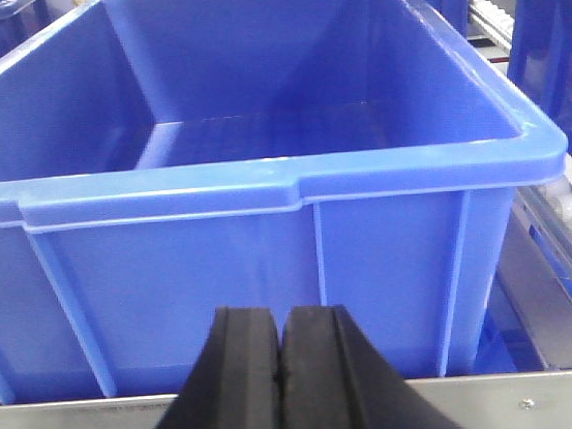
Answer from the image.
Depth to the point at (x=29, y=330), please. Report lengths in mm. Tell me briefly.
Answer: Roughly 280 millimetres from the viewpoint.
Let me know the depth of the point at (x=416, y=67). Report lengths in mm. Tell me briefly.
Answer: The depth is 397 millimetres.
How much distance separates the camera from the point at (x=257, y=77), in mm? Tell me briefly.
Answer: Approximately 649 millimetres.
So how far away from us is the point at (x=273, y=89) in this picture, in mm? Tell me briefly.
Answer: Roughly 657 millimetres from the viewpoint.
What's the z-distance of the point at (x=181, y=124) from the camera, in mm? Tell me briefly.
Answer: 672 millimetres or so.
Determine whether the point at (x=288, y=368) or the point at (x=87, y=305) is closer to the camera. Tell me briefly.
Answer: The point at (x=288, y=368) is closest.
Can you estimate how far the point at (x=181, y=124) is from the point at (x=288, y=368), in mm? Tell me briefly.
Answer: I'd say 616 millimetres.
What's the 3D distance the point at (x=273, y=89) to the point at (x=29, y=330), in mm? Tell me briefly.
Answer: Around 456 millimetres.
